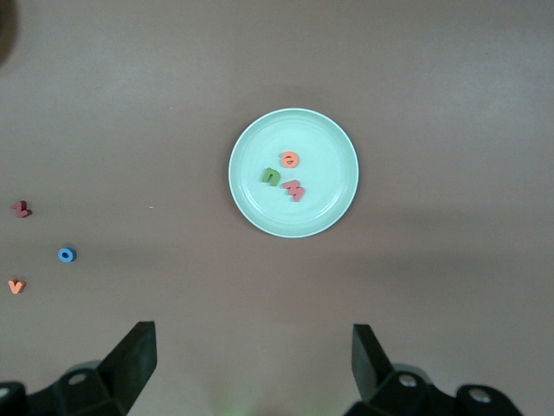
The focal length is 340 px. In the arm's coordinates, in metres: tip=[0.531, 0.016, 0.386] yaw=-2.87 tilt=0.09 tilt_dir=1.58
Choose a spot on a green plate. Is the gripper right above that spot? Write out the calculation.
Green plate: at (260, 211)
Going straight down, the gripper lands at: (275, 198)
Offset right in the image: about -0.026 m
Offset up in the image: about -0.022 m
Image right, in the arm's axes = (cos(yaw), sin(yaw)) = (cos(-2.87), sin(-2.87)) = (-0.963, -0.268)
Image up, in the arm's axes = (-sin(yaw), cos(yaw)) = (0.268, -0.963)
Move = offset right * image right + offset up * image up = -0.026 * (-0.963, -0.268) + (-0.022) * (0.268, -0.963) = (0.019, 0.028) m
Target = tip + move = (0.531, 0.016) + (0.019, 0.028) = (0.550, 0.044) m
Distance to move = sqrt(0.019^2 + 0.028^2) = 0.034 m
Lined up (within 0.02 m)? 0.034 >= 0.02, so no
